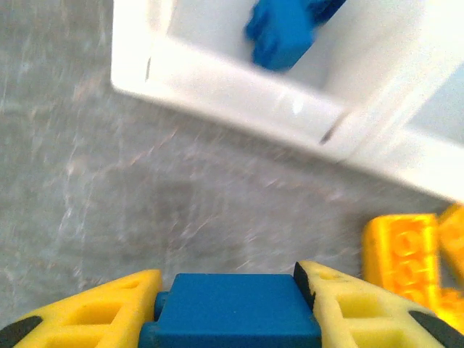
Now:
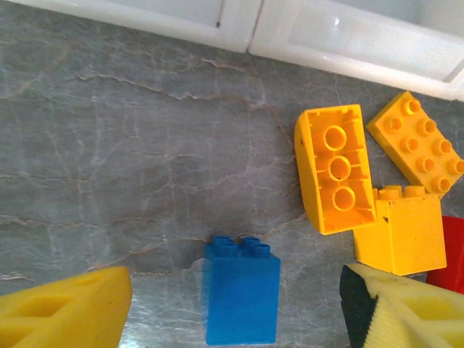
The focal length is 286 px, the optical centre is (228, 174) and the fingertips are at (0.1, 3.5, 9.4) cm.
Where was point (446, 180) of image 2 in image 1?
out of view
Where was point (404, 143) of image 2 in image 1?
[462, 252]
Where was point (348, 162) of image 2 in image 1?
[418, 267]
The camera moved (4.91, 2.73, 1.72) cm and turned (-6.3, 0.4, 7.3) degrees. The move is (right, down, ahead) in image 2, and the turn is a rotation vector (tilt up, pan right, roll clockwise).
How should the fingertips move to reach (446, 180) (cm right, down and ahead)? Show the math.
Match in image 1: out of view, so can't triangulate
Depth ≈ 17.1 cm
Right of the camera ≈ 13.2 cm
Down from the camera ≈ 0.3 cm
From the fingertips = (right, down, depth) - fingertips = (13.2, 0.3, 17.1) - (0.1, 3.5, 9.4) = (13.1, -3.2, 7.7) cm
Would the fingertips close on that exact spot? no
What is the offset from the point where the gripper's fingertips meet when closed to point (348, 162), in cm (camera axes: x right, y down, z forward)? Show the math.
Match in image 1: (418, 267)
Lens distortion: small
With the camera's turn undone = (418, 267) rotated by (6.3, -0.4, -7.3) degrees = (419, 209)
Parallax in x = 419 - 348 = 71 px
Pixels from centre = 419 - 228 = 191 px
Depth = (focal length * move right - pixels from centre * move ahead) / parallax = (286 * 4.91 - 191 * 1.72) / 71 = (1404.26 - 328.52) / 71 = 1075.74 / 71 = 15.2 cm
Right of the camera = (x - centre x) * depth / focal length = (348 - 228) * 15.2 / 286 = 6.4 cm
Down from the camera = (y - centre y) * depth / focal length = (162 - 174) * 15.2 / 286 = -0.6 cm
From the fingertips = (right, down, depth) - fingertips = (6.4, -0.6, 15.2) - (0.1, 3.5, 9.4) = (6.3, -4.1, 5.8) cm
Would the fingertips close on that exact spot? no
